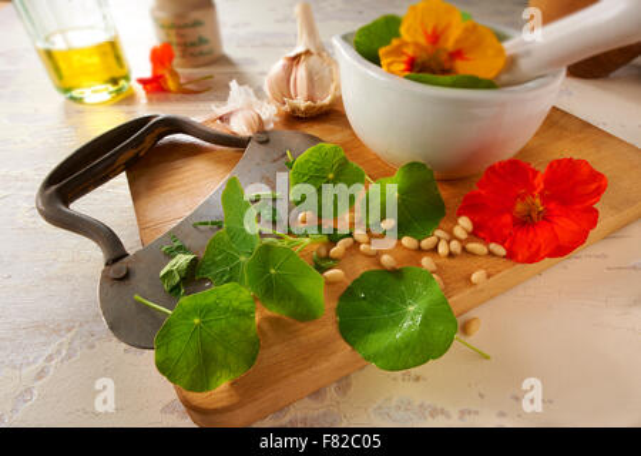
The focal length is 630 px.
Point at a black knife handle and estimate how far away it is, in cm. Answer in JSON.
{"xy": [107, 167], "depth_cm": 32.4}
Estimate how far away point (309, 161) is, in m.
0.301
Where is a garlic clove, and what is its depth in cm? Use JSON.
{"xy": [244, 111], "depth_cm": 36.3}
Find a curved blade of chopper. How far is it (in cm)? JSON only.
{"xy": [193, 237], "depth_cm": 29.3}
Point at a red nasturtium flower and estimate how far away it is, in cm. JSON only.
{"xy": [536, 207], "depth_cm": 29.4}
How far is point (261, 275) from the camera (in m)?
0.259
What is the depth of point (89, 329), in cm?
28.6
